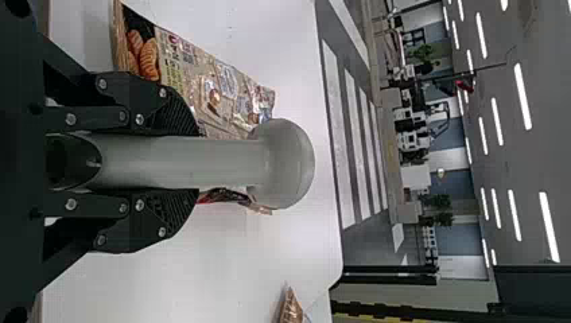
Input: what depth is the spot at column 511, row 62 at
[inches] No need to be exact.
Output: about 230 in
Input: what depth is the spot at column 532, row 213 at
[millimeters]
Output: about 5940 mm
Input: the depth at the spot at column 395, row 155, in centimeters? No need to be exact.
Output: about 747 cm
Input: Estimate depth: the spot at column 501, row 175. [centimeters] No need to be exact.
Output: about 797 cm
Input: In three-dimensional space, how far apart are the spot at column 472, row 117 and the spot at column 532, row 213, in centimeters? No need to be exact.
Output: about 633 cm
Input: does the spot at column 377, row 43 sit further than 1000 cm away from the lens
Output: no
